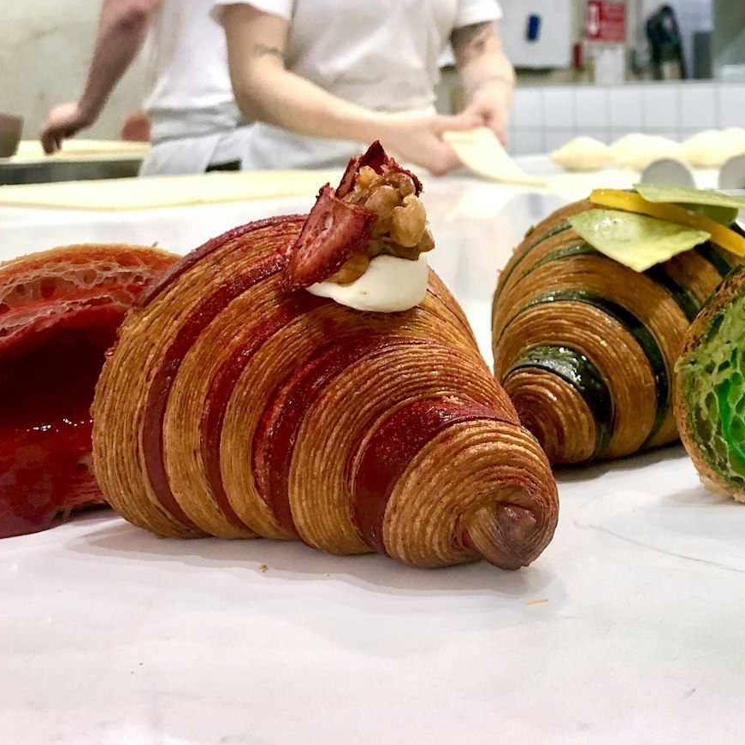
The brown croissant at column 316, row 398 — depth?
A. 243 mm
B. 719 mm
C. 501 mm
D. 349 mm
D
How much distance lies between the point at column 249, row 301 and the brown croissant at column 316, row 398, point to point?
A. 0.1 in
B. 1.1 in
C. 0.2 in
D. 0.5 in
B
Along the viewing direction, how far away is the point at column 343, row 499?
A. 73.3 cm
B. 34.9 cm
B
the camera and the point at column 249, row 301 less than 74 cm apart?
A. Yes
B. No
A
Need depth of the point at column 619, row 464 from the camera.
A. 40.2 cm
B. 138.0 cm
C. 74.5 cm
A
